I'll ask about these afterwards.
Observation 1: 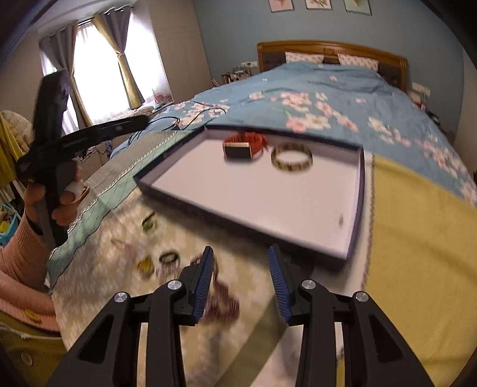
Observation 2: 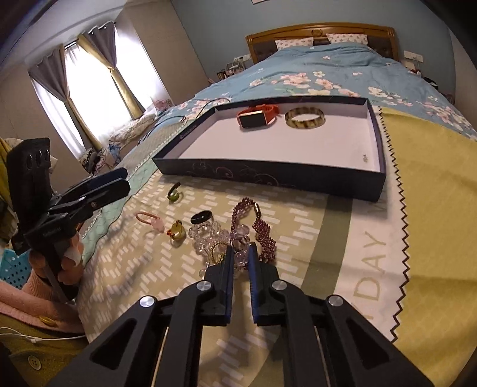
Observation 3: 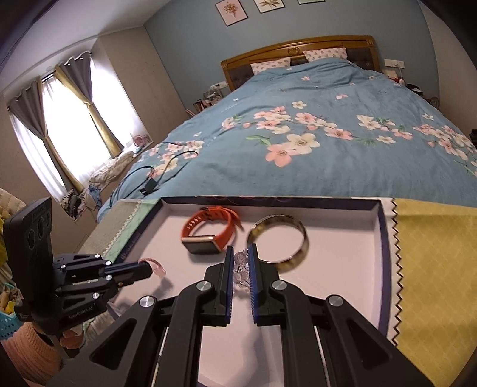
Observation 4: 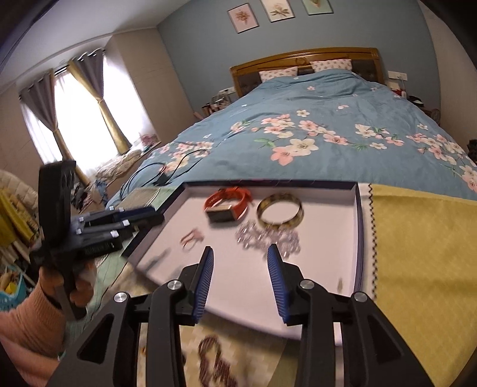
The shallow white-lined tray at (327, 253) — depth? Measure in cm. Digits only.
17.4
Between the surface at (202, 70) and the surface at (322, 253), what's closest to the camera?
surface at (322, 253)
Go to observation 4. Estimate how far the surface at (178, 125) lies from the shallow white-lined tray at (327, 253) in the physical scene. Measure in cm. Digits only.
281.0
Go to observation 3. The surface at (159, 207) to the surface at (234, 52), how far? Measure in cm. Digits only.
229.6
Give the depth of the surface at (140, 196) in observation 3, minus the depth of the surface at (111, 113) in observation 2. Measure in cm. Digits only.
-113.1
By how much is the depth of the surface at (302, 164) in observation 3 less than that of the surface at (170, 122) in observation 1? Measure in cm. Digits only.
43.0
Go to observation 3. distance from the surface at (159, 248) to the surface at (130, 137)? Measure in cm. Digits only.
267.0
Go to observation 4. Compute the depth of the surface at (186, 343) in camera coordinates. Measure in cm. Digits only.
14.3
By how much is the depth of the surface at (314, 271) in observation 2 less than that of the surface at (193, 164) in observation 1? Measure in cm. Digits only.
18.5
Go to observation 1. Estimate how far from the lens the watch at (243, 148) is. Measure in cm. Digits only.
26.1
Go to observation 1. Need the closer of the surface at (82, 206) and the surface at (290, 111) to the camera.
surface at (82, 206)
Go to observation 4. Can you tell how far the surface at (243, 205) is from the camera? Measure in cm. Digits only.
25.8
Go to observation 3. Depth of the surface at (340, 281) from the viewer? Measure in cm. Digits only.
12.8
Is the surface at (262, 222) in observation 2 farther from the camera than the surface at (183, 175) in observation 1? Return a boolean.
False
